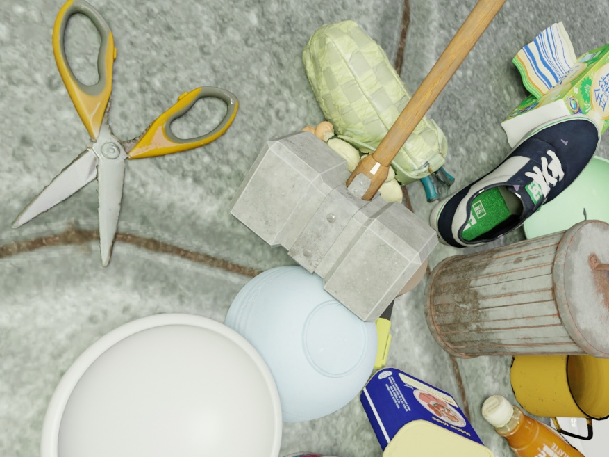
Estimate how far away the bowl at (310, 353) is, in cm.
58.1
